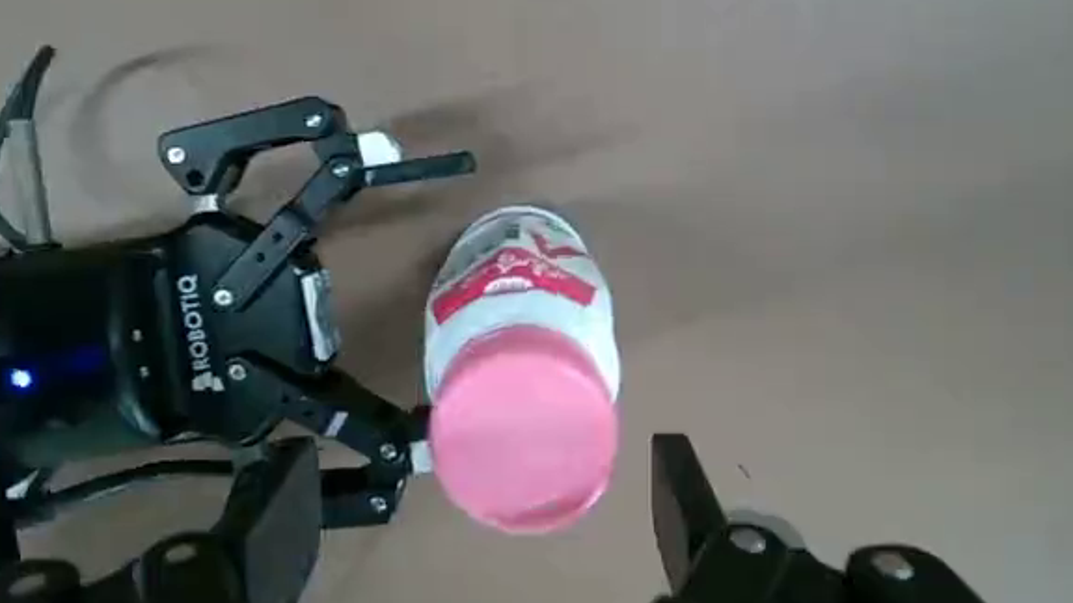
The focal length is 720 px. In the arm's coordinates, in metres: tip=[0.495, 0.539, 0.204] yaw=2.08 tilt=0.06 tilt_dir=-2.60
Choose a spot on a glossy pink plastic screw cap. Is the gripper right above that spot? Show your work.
Glossy pink plastic screw cap: pixel (528, 430)
Going straight down, the gripper lands at: (490, 452)
Gap right in the image ≈ 0.008 m
Gap up in the image ≈ 0.010 m
Image right, in the arm's axes = (cos(yaw), sin(yaw)) = (cos(2.08), sin(2.08)) = (-0.487, 0.873)
Image up, in the arm's axes = (-sin(yaw), cos(yaw)) = (-0.873, -0.487)
Move = gap right × image right + gap up × image up = 0.008 × (-0.487, 0.873) + 0.010 × (-0.873, -0.487) = (-0.013, 0.002) m
New position = tip + move = (0.495, 0.539) + (-0.013, 0.002) = (0.482, 0.541) m
Length of the move = √((-0.013)² + 0.002²) = 0.013 m
Lined up (within 0.02 m)? 0.013 < 0.02, so yes
